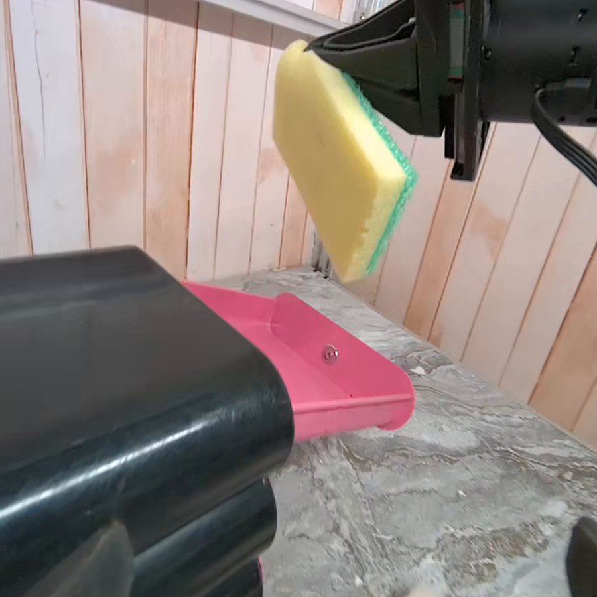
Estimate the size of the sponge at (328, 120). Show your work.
True size ≈ 11.7 cm
Edge pixels: (294, 43), (385, 249)
Apparent size = √((385 - 294)² + (249 - 43)²) = 225 px
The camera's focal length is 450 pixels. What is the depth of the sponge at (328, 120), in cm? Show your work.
Distance = focal length · true size / apparent size = 450 · 11.7 / 225 = 23.4 cm
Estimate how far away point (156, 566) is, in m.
0.202
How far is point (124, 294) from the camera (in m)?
0.244
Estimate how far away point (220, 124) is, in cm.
64.8
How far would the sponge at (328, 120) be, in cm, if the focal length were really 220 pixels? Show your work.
Distance = focal length · true size / apparent size = 220 · 11.7 / 225 = 11.4 cm
